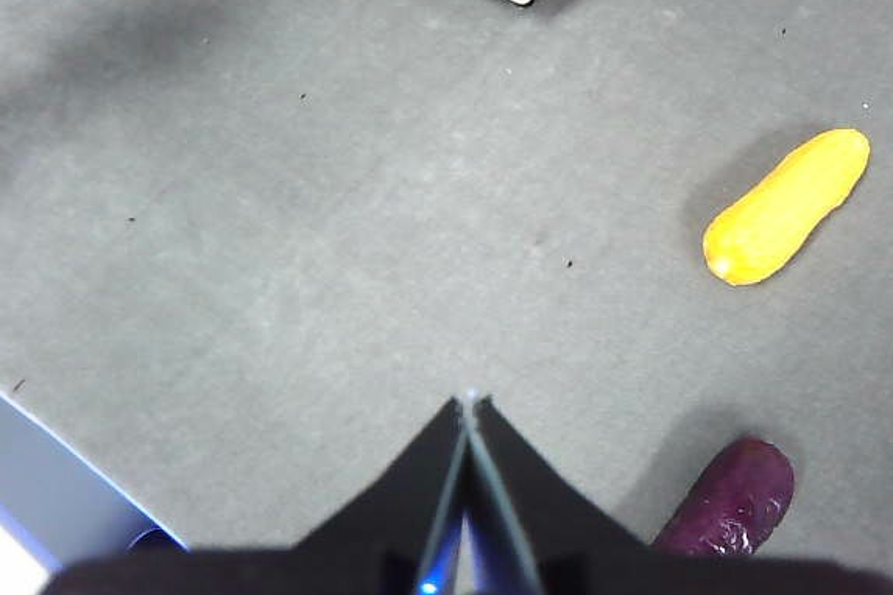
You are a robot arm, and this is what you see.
How far does the yellow fruit located at 758,234 sit from the dark purple oblong vegetable located at 739,497? (Unit: inches)

That's roughly 5.7 inches.

Tell me how wide the yellow fruit located at 758,234 is. (Unit: inches)

That'd be about 1.5 inches.

